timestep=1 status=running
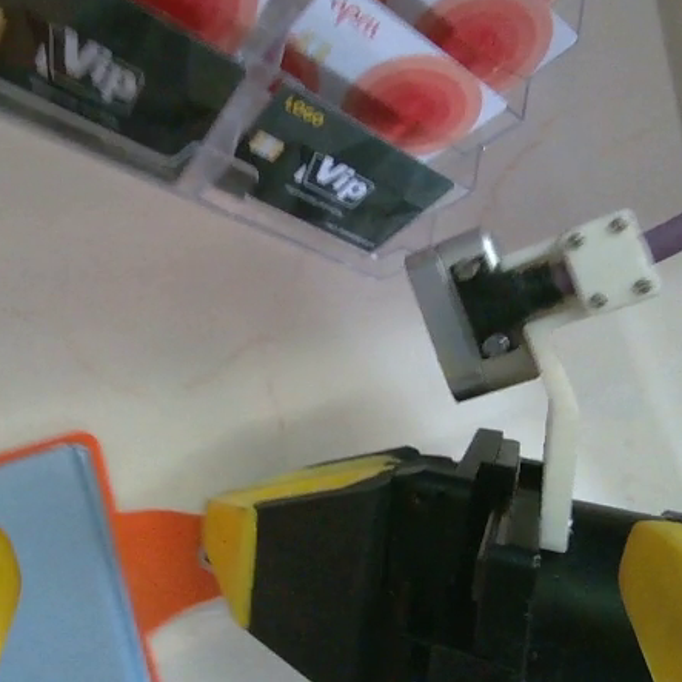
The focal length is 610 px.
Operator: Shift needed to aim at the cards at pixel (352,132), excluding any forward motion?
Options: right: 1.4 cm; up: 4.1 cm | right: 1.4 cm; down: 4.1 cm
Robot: right: 1.4 cm; up: 4.1 cm
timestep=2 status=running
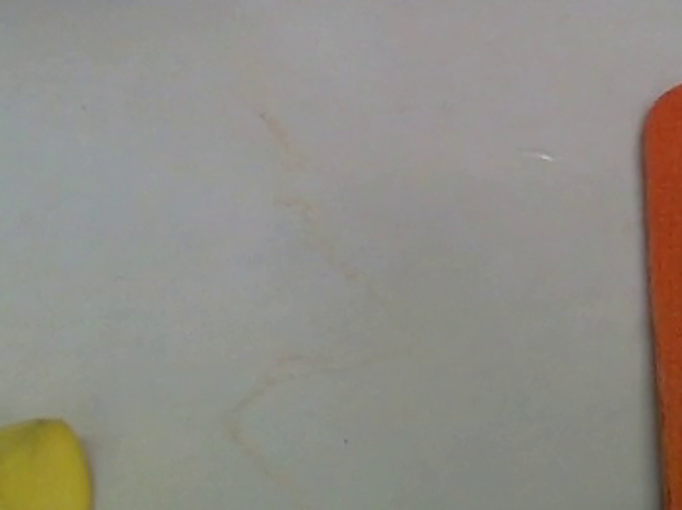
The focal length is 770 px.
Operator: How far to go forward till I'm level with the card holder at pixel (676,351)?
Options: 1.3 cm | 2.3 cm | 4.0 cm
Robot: 1.3 cm
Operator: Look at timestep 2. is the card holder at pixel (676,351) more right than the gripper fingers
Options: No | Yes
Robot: Yes
